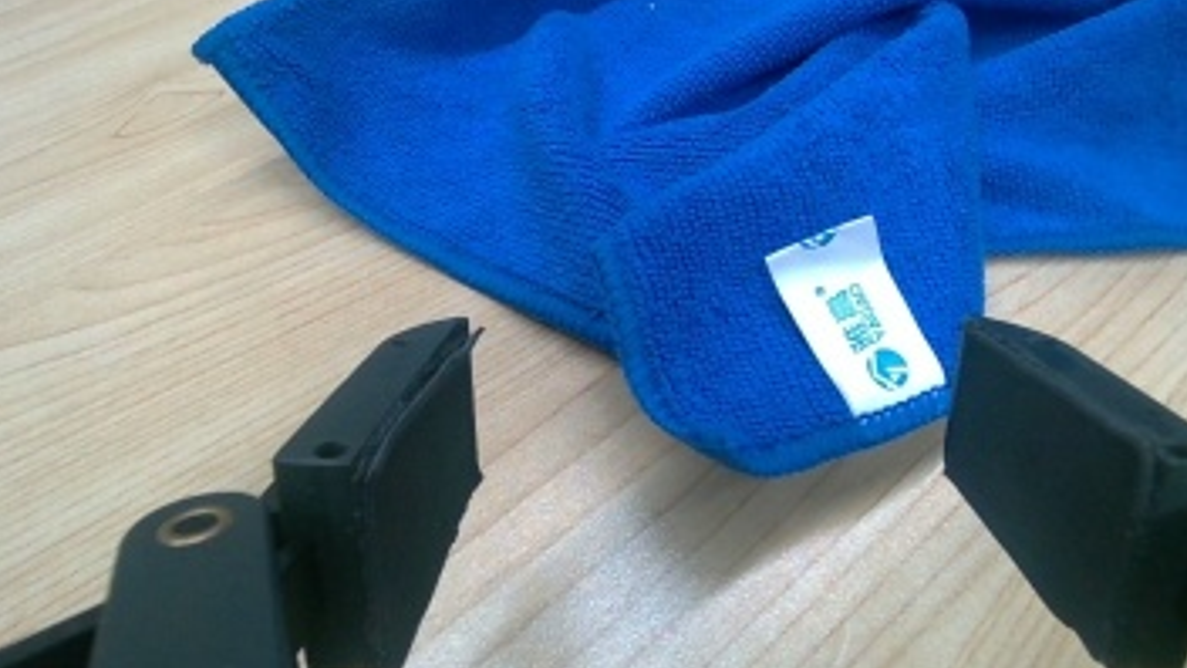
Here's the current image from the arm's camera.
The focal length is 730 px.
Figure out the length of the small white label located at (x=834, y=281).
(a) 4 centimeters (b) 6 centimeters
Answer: a
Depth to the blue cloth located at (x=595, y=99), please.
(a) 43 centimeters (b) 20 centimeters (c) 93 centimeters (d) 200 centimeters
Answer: b
